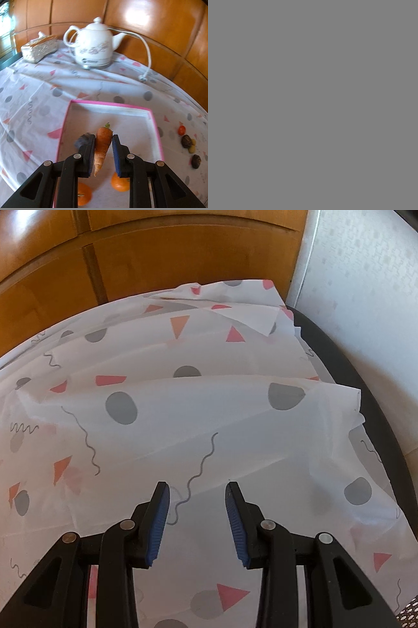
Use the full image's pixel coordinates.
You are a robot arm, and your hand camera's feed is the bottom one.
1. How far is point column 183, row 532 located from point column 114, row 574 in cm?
roughly 10.2 centimetres
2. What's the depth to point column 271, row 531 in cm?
roughly 6.8 centimetres
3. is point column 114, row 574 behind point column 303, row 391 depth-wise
no
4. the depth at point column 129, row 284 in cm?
roughly 25.8 centimetres
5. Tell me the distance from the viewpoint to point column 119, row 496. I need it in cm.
roughly 14.5 centimetres
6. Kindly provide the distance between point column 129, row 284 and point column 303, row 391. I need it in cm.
roughly 31.2 centimetres
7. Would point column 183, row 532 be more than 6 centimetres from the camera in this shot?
yes
